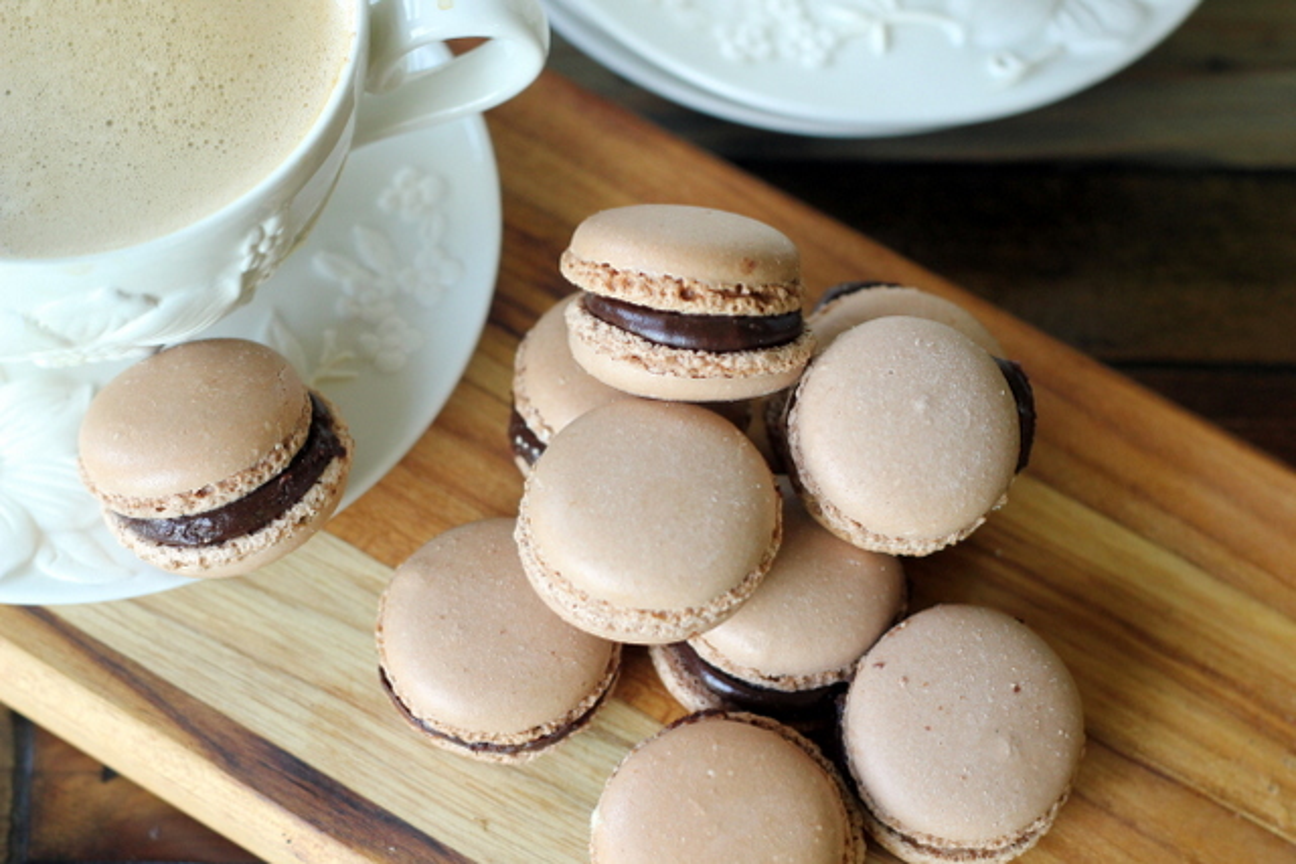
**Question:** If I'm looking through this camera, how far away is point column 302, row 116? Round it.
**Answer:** Approximately 31 cm.

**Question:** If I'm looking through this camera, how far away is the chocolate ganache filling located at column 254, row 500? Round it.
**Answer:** Approximately 31 cm.

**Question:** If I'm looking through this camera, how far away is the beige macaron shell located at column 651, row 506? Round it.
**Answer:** Approximately 30 cm.

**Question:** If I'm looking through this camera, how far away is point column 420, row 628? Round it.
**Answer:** Approximately 32 cm.

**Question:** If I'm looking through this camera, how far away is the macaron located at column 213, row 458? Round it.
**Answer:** Approximately 30 cm.

